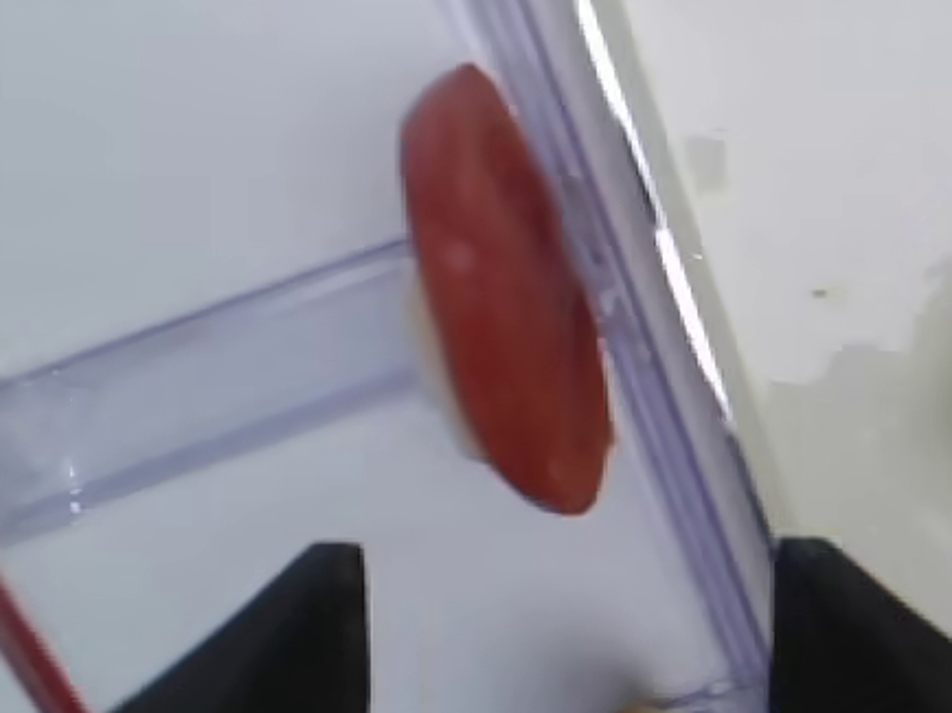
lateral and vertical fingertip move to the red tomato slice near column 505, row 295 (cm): left by 1.0, then up by 1.6
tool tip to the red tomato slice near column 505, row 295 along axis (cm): 6.9
